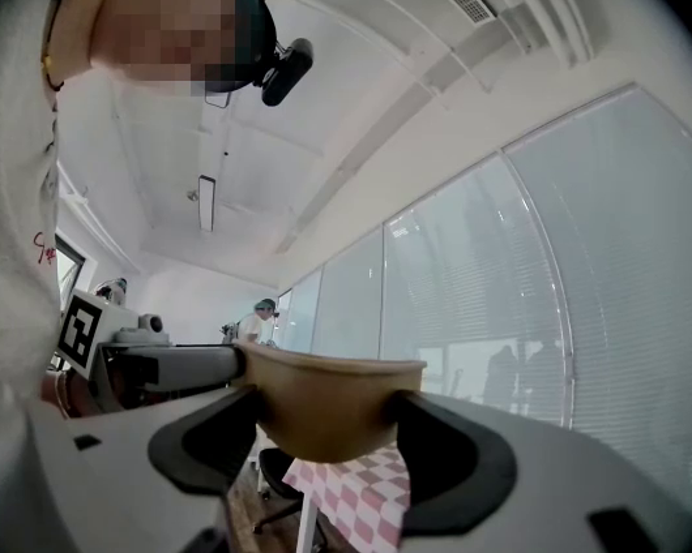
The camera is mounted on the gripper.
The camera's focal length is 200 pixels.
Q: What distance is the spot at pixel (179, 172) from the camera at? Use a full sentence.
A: The distance between the lens and the spot at pixel (179, 172) is 7 ft.
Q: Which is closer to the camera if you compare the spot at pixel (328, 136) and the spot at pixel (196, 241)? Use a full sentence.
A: Of the spot at pixel (328, 136) and the spot at pixel (196, 241), the camera is closer to the spot at pixel (328, 136).
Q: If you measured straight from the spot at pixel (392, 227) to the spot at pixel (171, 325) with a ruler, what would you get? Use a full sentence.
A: distance from the spot at pixel (392, 227) to the spot at pixel (171, 325) is roughly 13 ft
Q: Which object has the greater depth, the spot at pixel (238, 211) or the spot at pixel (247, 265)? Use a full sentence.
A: Of the spot at pixel (238, 211) and the spot at pixel (247, 265), the one farther from the camera is the spot at pixel (247, 265).
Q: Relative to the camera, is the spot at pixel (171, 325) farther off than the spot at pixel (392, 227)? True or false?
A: true
